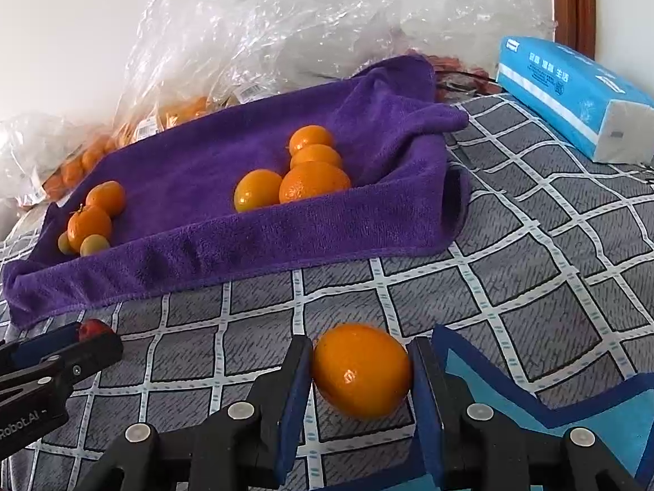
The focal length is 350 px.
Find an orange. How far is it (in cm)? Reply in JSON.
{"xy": [361, 370], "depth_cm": 9.9}
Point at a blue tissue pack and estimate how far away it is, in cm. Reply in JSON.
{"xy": [579, 97], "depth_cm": 19.8}
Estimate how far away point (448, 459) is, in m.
0.064
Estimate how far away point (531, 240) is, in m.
0.159
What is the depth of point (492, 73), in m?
0.355
